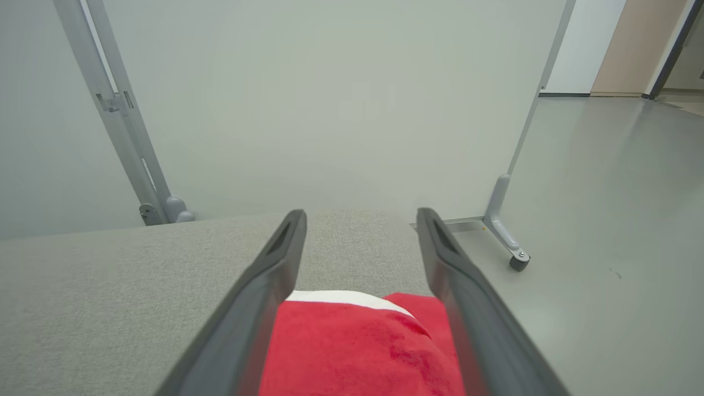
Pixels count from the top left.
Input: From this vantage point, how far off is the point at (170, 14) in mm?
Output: 504 millimeters
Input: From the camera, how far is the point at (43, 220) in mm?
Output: 649 millimeters
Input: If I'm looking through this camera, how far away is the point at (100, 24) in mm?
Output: 487 millimeters
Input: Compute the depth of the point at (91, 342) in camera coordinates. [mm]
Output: 256 millimeters
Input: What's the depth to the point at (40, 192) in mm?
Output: 613 millimeters
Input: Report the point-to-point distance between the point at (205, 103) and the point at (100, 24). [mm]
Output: 219 millimeters
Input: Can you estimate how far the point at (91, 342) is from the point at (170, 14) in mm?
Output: 551 millimeters
